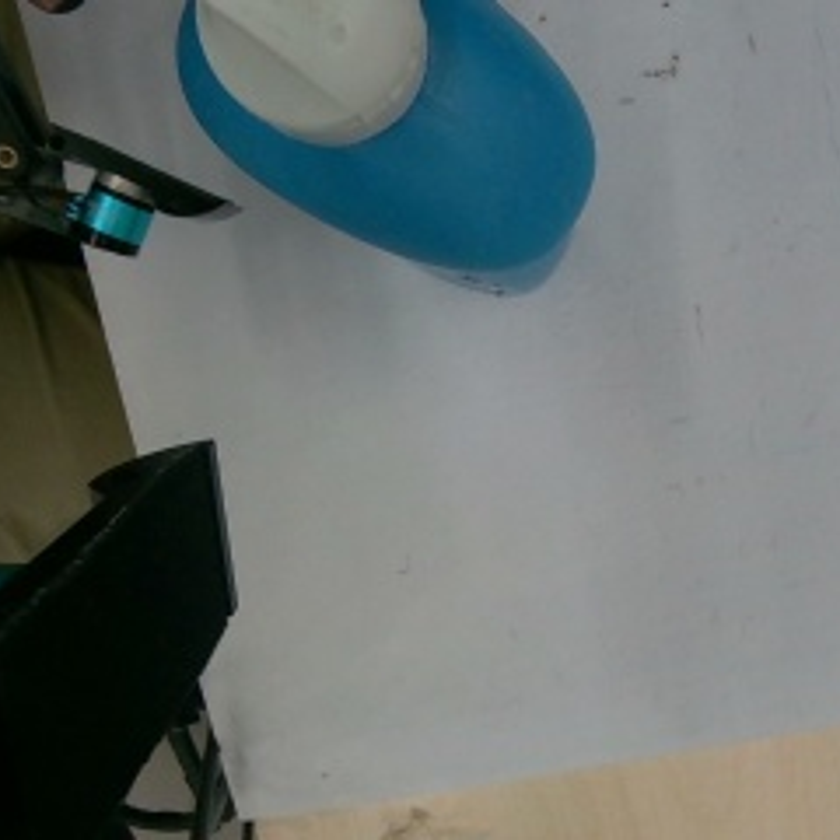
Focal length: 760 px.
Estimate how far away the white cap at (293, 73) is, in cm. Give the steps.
Real size ≈ 3.1 cm
Opposite edges: (215, 73), (421, 73)
Apparent size = 421 − 215 = 206 px
Depth = focal length × real size / apparent size = 760 × 3.1 / 206 = 11.4 cm
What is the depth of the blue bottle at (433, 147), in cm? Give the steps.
Real size ≈ 7.2 cm
Opposite edges: (222, 147), (593, 147)
Apparent size = 593 − 222 = 371 px
Depth = focal length × real size / apparent size = 760 × 7.2 / 371 = 14.7 cm
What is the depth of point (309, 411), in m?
0.31
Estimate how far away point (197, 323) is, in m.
0.31
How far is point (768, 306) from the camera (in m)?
0.30
